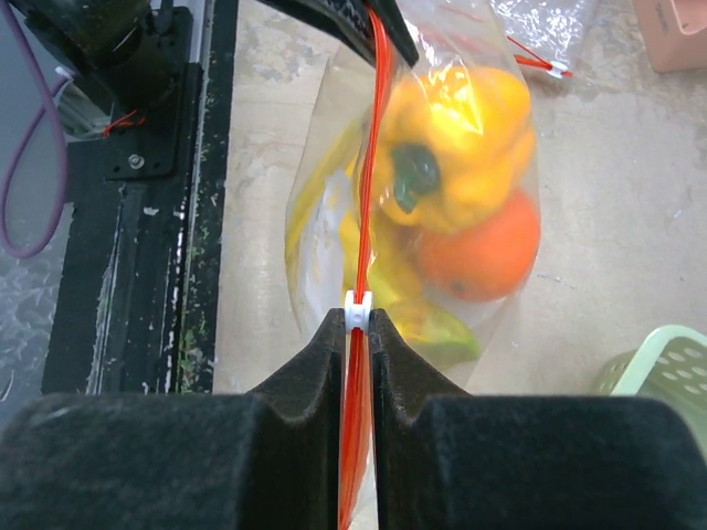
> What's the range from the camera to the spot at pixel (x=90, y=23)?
31.1cm
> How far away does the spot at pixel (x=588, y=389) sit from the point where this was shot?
31.1cm
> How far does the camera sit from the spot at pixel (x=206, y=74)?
44.2cm
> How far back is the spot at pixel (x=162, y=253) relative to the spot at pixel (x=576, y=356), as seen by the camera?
6.4cm
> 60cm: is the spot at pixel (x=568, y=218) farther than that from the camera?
no
